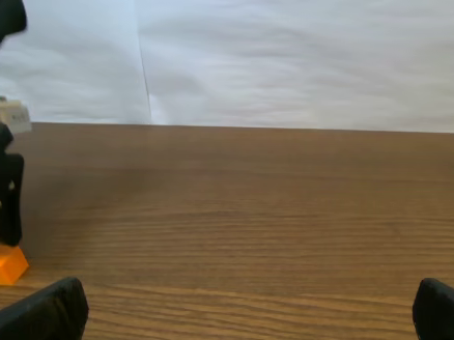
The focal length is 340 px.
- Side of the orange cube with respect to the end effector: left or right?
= left
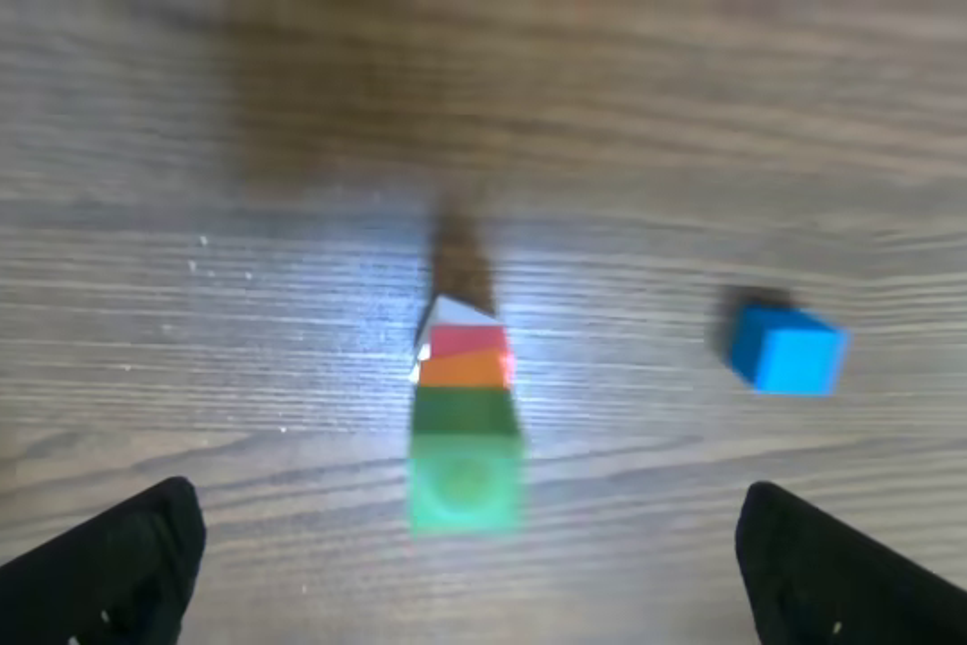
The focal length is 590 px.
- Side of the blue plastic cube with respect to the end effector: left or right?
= right
